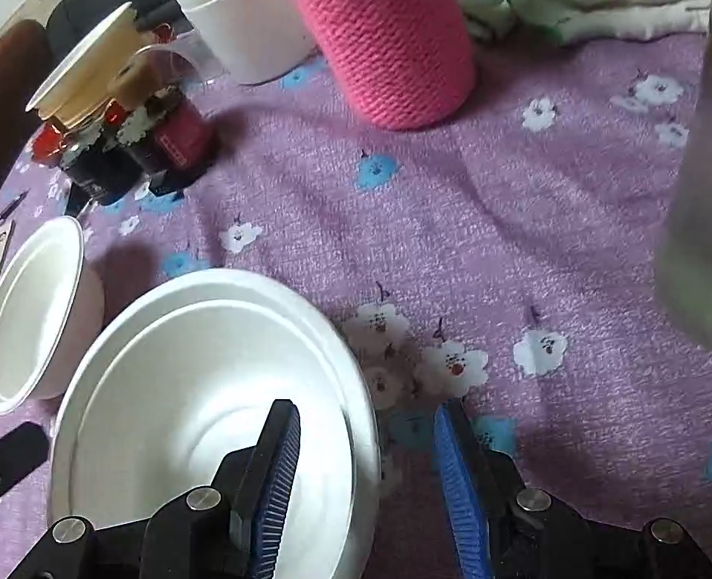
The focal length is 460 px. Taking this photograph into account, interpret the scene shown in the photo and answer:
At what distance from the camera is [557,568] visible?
0.058m

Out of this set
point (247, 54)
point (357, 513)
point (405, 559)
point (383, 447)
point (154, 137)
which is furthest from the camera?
point (247, 54)

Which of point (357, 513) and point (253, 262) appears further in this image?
point (253, 262)

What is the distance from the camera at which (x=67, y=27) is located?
1127 mm

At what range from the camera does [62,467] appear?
0.514 ft

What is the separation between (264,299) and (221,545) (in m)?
0.095

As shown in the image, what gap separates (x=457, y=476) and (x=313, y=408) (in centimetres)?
8.7

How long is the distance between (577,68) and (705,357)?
16.9 centimetres

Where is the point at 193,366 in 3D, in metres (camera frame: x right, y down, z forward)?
(-0.072, 0.034, 0.192)

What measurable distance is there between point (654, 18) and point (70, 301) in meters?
0.372

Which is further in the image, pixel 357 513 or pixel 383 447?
pixel 383 447

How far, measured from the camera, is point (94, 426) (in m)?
0.172

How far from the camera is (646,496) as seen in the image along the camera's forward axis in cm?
11.9

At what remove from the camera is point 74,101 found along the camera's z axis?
334 mm

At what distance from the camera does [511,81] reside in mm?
227

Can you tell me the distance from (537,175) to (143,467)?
222mm

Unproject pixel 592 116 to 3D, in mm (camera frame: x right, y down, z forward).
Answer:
(117, -87, 194)

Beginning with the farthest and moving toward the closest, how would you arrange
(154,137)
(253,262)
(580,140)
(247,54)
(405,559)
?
(247,54) > (154,137) > (253,262) > (580,140) > (405,559)

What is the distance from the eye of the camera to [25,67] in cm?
122.5

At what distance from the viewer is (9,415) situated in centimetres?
26.7

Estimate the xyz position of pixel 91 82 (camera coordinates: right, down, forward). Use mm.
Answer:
(-238, -187, 332)

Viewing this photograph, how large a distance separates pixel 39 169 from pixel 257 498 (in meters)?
0.601

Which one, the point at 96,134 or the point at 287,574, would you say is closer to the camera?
the point at 287,574
